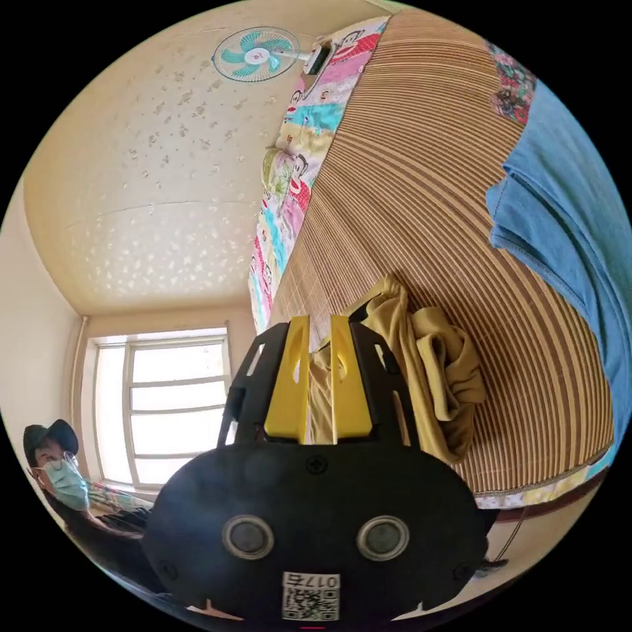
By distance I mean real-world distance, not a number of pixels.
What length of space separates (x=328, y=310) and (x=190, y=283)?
1709 mm

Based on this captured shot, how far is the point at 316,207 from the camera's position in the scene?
0.47m

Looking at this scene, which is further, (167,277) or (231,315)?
(231,315)

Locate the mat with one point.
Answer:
(428, 164)

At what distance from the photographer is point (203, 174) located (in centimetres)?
81.2

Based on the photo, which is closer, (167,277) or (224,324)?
(167,277)

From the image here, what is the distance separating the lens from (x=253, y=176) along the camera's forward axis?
946 millimetres

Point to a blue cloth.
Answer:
(567, 211)

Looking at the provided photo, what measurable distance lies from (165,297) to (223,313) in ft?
2.25

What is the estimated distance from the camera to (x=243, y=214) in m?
1.18

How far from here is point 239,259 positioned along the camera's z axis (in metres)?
1.54

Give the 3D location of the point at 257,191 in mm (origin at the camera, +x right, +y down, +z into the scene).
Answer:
(-405, -906, 1049)

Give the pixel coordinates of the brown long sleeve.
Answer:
(434, 368)

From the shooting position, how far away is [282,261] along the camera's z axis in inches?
32.15

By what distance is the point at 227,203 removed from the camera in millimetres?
1058

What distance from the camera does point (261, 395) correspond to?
6.9cm

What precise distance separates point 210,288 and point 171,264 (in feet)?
1.58

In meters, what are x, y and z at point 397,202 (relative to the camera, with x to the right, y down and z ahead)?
(0.127, -0.187, 0.236)

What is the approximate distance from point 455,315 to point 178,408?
2.25 m

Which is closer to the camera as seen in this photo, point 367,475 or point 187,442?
point 367,475

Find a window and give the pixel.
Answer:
(164,402)
